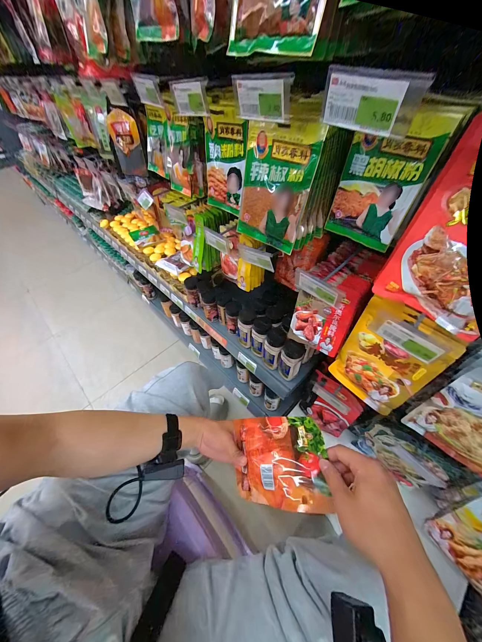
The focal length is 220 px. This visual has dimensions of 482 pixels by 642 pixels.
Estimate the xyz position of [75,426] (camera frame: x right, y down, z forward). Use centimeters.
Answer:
(-25.6, 16.4, 34.5)

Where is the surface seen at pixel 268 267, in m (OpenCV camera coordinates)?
(0.060, -0.119, 0.494)

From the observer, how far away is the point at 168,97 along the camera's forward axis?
0.48m

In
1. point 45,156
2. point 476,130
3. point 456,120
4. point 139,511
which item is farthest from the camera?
point 45,156

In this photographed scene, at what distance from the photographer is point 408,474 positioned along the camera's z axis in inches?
24.93

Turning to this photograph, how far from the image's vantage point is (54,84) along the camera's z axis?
0.76 m

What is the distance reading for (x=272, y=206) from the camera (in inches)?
16.76

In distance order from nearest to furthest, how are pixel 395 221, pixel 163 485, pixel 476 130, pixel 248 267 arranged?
1. pixel 476 130
2. pixel 395 221
3. pixel 163 485
4. pixel 248 267

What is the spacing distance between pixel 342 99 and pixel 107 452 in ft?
1.82

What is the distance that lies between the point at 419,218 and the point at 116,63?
2.501 feet

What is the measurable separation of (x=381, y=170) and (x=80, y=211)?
180.2cm

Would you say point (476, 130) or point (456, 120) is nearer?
point (476, 130)

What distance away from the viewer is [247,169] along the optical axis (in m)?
0.44

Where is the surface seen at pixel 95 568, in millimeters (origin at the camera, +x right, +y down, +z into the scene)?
(-200, 340, 307)

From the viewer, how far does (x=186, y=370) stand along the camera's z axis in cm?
55.2

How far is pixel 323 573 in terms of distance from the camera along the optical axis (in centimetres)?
31.8

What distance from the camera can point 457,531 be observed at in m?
0.52

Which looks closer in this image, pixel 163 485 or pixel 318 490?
pixel 318 490

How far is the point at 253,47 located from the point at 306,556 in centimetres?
72.8

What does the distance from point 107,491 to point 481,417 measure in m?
0.64

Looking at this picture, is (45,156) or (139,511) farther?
(45,156)

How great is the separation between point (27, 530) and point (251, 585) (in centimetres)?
33.7

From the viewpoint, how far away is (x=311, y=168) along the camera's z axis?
0.35 metres
